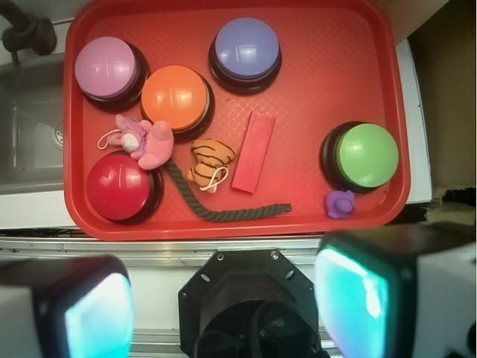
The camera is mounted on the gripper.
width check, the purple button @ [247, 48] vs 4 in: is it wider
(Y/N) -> N
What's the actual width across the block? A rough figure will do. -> About 1 in
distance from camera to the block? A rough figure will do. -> About 11 in
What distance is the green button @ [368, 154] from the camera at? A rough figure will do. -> About 10 in
